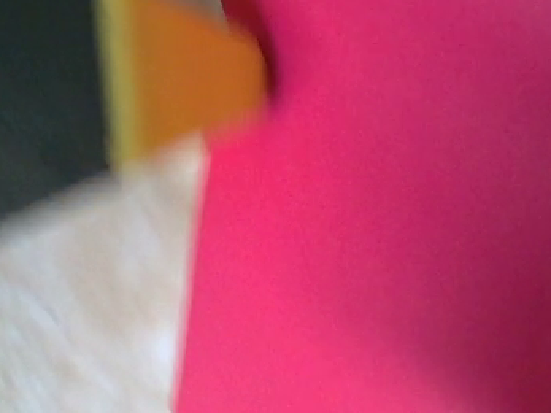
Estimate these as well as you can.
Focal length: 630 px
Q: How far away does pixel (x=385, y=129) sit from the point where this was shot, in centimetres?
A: ~11.9 centimetres.
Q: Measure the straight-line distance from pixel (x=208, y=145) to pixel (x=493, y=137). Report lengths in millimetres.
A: ~73 millimetres.
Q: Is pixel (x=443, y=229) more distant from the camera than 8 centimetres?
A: Yes.
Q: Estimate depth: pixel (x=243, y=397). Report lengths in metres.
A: ~0.154 metres.
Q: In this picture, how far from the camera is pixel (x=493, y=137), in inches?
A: ~4.1 inches.
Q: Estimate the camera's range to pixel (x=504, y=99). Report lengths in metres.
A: ~0.102 metres.
